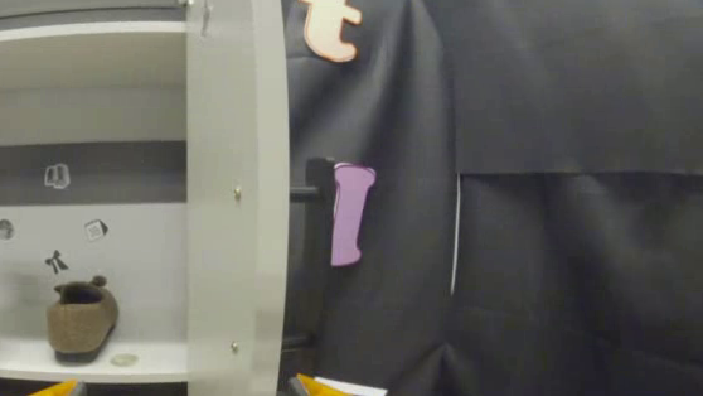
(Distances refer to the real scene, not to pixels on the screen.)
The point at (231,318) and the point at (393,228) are 947 mm apart.
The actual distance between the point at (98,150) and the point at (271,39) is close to 564 mm.
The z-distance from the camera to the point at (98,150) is 583 mm.
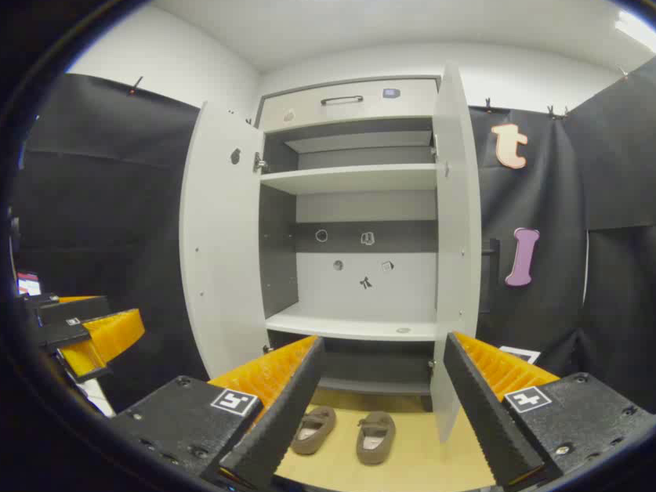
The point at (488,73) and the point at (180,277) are 1930 mm apart.
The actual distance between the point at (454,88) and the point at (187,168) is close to 489 mm.
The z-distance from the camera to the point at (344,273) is 882 mm.
